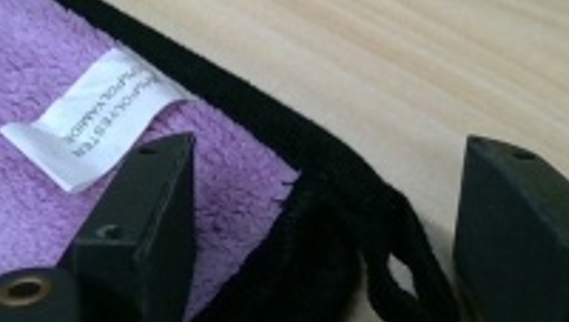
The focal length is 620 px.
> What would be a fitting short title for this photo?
Purple cloth between gripper fingers
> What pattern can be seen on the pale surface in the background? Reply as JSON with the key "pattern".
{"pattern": "wood grain"}
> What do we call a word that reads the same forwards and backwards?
A palindrome
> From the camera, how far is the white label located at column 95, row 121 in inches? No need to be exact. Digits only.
5
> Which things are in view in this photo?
There is a fuzzy purple cloth with black trim and a loop, a white label, a pale wooden surface and dark gripper fingers.
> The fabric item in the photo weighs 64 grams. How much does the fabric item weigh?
64 grams
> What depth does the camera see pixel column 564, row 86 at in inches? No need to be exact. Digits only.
5
